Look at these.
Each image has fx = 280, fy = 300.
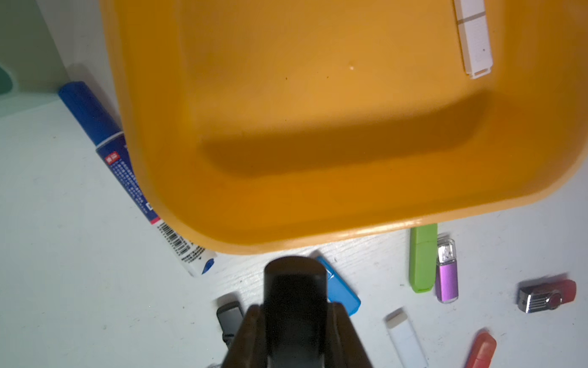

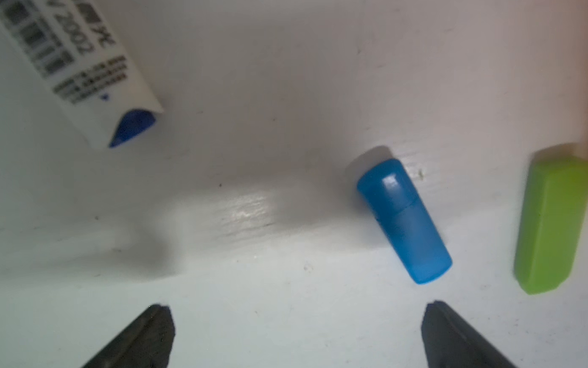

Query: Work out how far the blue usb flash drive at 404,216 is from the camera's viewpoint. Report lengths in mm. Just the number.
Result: 99
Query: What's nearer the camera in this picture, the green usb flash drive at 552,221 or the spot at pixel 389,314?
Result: green usb flash drive at 552,221
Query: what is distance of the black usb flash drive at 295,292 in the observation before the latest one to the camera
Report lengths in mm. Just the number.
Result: 84
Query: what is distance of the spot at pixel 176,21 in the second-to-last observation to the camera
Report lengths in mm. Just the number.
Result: 160
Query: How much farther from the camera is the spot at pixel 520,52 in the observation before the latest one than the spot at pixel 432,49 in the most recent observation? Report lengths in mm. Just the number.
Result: 98
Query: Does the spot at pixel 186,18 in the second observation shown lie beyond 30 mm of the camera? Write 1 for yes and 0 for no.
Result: 1
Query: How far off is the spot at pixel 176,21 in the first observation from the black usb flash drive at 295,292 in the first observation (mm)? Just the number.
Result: 155
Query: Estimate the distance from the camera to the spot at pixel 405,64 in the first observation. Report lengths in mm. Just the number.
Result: 180
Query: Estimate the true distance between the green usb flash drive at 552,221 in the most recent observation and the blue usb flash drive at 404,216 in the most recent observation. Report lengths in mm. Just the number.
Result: 58
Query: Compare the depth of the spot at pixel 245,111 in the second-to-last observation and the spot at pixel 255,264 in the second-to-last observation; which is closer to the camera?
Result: spot at pixel 245,111 in the second-to-last observation
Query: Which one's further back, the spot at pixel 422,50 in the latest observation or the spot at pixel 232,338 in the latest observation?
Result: spot at pixel 232,338 in the latest observation
